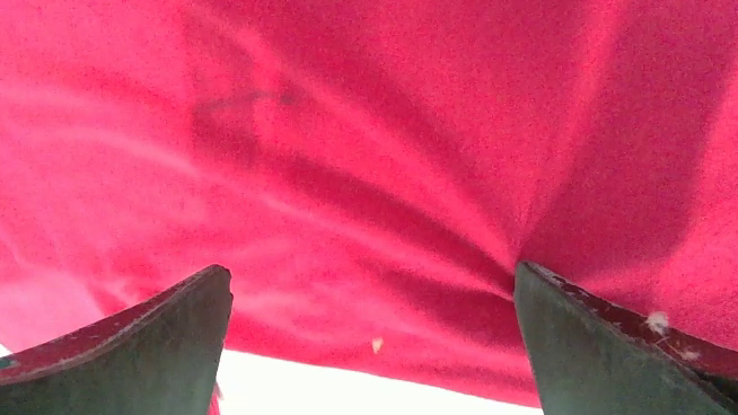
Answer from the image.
From the tips of the fingers, how far is it to the red cloth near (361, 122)?
about 4.6 cm
